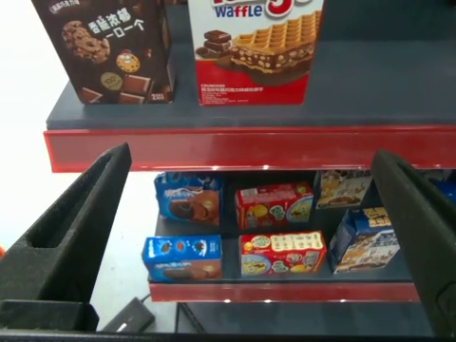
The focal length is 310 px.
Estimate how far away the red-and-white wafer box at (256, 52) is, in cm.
23.7
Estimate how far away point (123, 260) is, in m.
0.988
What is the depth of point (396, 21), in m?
0.371
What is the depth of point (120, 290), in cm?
93.0
